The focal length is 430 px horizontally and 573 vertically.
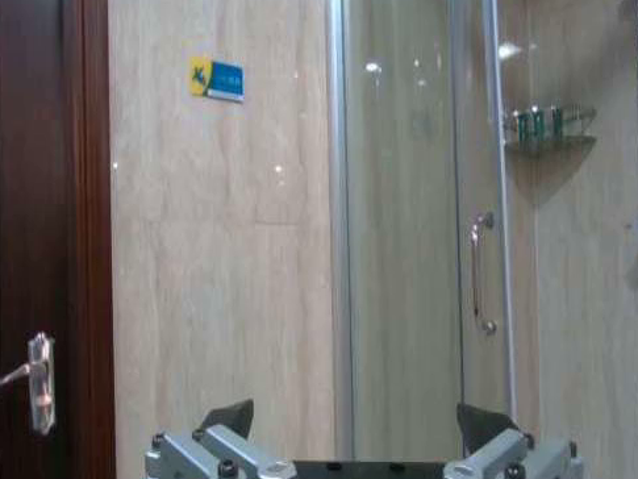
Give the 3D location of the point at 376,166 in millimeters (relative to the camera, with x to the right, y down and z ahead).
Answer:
(153, -140, 1094)

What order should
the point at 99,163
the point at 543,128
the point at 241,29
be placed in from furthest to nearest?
the point at 543,128 > the point at 241,29 > the point at 99,163

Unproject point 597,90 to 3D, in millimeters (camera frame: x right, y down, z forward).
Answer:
(888, -355, 1335)

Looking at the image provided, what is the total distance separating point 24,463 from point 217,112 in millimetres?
648

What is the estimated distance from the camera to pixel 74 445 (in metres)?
0.790

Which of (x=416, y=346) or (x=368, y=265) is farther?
(x=368, y=265)

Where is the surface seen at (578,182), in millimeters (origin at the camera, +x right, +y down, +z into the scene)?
(856, -142, 1376)

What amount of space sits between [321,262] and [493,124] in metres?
0.478

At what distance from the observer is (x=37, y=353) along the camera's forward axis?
2.764 ft

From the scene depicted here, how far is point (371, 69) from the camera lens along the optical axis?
3.605 feet

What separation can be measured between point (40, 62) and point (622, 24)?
5.042ft

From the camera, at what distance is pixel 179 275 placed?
2.941ft

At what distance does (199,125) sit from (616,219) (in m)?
1.217

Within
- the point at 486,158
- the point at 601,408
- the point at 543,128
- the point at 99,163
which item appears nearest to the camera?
the point at 486,158

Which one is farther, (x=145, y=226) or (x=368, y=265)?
(x=368, y=265)

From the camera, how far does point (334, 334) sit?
1053 millimetres

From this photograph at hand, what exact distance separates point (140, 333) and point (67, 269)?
0.166 meters

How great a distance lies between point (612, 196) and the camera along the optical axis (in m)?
1.285

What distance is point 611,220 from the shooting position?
1.284 meters

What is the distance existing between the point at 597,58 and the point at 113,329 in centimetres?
148.2

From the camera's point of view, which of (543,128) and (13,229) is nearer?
(13,229)

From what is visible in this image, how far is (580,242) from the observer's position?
135.6 centimetres

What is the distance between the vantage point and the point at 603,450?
1.246 meters
